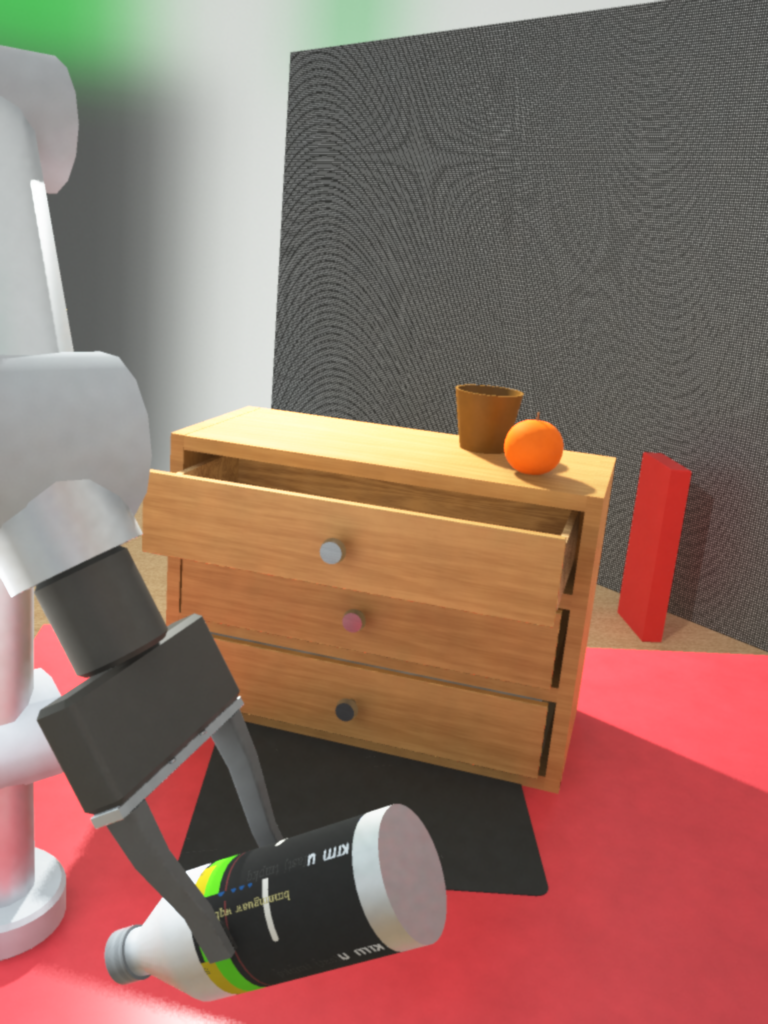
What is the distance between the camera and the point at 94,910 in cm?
89.0

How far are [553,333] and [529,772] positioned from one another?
368.4cm

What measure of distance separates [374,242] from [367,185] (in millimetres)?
322

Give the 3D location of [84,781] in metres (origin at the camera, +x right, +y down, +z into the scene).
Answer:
(-0.141, 0.127, 0.457)

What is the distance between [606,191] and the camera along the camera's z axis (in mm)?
4267

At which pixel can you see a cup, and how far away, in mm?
(486, 416), 1199 mm

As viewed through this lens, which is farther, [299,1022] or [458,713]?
[458,713]

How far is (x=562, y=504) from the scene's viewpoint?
1.064 metres

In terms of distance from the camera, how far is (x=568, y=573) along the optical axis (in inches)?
44.77

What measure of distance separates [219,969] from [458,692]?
2.177ft

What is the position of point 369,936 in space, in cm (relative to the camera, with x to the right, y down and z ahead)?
(-0.7, 20.6, 47.0)

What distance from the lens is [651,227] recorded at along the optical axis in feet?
13.501

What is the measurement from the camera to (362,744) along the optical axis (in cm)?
120.8

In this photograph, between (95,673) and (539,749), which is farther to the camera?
(539,749)

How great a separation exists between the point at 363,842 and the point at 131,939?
17.1 cm

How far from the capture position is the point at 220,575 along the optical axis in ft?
3.914

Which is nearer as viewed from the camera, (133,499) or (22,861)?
(133,499)

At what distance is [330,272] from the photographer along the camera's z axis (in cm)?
582.9
